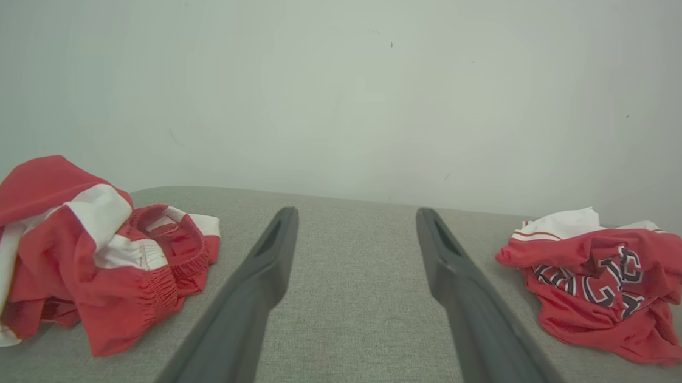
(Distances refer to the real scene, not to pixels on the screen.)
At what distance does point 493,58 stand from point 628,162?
45.7cm

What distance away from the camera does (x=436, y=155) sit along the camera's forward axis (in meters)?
0.643

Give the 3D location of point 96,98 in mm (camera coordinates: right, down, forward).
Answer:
(-463, -177, 555)

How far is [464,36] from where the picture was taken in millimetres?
555

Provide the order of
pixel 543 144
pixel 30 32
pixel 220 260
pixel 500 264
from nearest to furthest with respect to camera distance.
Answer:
pixel 220 260 → pixel 500 264 → pixel 30 32 → pixel 543 144

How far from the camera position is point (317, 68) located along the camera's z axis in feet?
1.843

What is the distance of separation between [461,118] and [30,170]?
64.8cm

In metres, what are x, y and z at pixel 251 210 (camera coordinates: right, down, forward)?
(-0.125, 0.027, 0.412)

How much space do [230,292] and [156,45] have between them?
0.619 m

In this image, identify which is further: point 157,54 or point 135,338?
point 157,54

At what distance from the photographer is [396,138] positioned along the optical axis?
0.622 meters

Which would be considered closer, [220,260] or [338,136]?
[220,260]

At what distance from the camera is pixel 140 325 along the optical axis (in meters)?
0.196

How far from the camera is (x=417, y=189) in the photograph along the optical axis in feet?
2.205

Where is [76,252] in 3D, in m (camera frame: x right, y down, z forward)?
(-0.168, 0.038, 0.180)

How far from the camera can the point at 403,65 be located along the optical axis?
56.8cm

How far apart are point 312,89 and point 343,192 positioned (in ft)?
0.743

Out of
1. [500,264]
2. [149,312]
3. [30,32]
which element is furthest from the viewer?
[30,32]

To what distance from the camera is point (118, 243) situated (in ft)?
0.630

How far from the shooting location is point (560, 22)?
0.553m

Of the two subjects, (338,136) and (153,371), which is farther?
(338,136)

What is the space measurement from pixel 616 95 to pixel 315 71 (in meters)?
0.651

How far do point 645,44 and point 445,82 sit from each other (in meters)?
0.435
